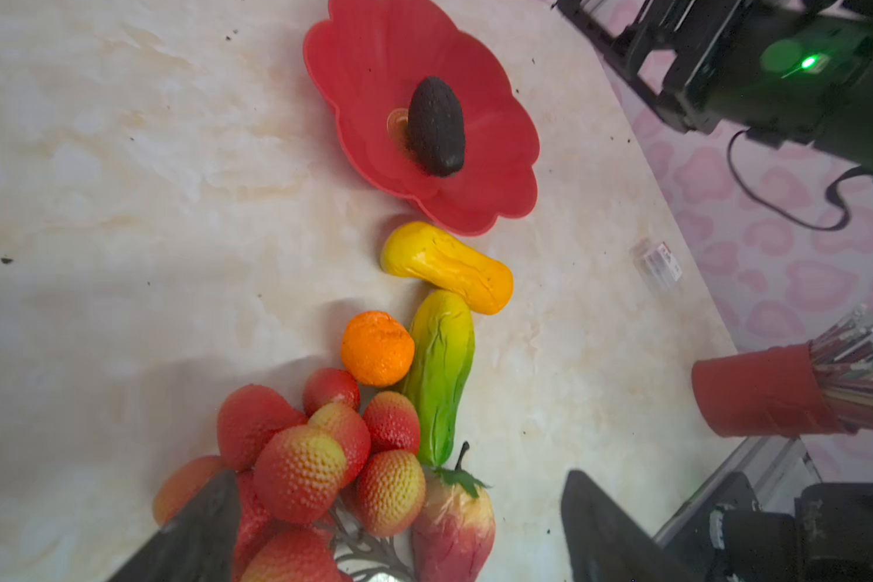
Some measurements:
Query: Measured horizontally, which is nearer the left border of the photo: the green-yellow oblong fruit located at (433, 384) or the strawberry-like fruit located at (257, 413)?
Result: the strawberry-like fruit
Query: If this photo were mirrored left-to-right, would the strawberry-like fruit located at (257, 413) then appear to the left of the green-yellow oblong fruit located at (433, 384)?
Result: no
